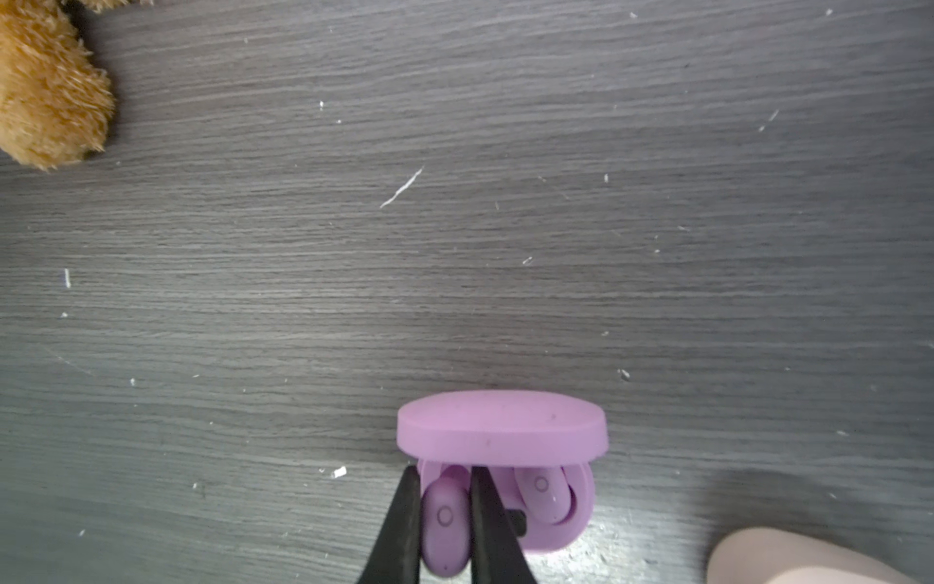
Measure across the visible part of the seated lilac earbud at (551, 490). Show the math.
Actual size ≈ 1.5 cm
Endpoints: (523, 500), (568, 485)
Apparent size = √((568 − 523)² + (500 − 485)²) = 47 px
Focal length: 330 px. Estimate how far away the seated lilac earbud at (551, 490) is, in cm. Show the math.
Distance from the camera = focal length × actual size / apparent size = 330 × 1.5 / 47 = 10.5 cm
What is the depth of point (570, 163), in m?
0.132
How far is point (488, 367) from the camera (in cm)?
13.1
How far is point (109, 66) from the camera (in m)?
0.178
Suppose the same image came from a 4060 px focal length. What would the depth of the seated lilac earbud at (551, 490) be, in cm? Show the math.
Distance from the camera = focal length × actual size / apparent size = 4060 × 1.5 / 47 = 129.6 cm
